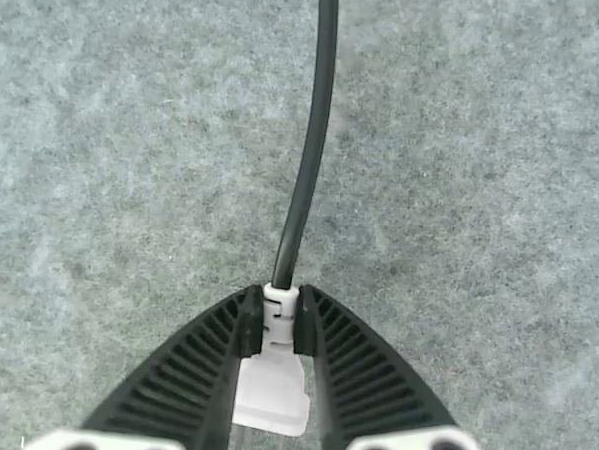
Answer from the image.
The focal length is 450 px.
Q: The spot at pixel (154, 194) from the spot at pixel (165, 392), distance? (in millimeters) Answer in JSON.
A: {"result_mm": 100}
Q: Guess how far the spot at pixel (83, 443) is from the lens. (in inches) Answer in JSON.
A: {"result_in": 2.9}
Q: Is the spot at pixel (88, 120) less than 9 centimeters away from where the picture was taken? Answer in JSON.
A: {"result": false}
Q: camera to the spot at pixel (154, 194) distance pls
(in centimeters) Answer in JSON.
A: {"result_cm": 17.3}
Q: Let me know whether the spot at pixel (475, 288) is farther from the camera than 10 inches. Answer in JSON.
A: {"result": false}
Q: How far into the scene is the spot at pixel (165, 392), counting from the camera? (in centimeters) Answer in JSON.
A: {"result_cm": 8.8}
